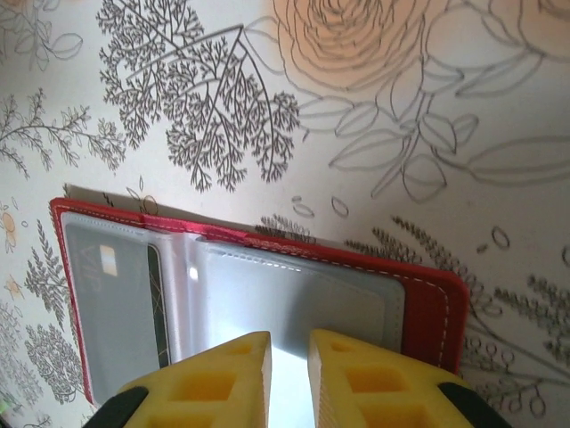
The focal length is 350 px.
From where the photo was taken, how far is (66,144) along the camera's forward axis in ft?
0.468

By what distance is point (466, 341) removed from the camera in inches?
3.03

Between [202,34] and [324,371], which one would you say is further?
[202,34]

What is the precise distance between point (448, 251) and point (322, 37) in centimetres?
5.5

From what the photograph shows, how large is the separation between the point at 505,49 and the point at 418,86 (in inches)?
0.62

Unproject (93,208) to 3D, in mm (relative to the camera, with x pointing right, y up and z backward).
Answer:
(-77, 2, -137)

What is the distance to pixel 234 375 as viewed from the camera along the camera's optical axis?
0.227 ft

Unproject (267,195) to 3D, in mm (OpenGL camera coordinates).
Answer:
(-6, 5, -96)

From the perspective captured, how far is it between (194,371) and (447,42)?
8.1 centimetres

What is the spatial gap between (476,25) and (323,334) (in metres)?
0.072

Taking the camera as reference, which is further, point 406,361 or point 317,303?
point 317,303

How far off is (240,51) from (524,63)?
0.064m

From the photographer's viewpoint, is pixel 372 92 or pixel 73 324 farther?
pixel 73 324

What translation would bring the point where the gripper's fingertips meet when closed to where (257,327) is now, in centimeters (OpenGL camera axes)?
(-1.0, 0.1, -1.3)

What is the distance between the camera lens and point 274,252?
98mm

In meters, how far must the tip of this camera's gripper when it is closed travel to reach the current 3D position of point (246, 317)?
0.020

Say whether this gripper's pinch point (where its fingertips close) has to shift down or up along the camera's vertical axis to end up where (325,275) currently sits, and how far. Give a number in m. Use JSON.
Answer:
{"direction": "up", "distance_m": 0.020}

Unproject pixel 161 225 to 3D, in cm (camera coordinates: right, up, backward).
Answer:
(-4.3, -0.4, -11.8)

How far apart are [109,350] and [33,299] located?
0.266 ft

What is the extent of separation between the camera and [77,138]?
0.452ft

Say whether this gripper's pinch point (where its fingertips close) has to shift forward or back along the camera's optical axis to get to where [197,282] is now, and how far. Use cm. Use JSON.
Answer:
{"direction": "forward", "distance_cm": 2.2}

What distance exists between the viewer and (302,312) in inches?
3.80

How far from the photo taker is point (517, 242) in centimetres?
6.8

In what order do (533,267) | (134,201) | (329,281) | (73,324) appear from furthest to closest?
(73,324), (134,201), (329,281), (533,267)

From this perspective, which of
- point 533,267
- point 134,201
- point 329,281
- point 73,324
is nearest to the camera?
point 533,267

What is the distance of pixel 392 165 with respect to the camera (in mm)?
77

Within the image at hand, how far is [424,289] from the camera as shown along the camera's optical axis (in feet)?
0.257
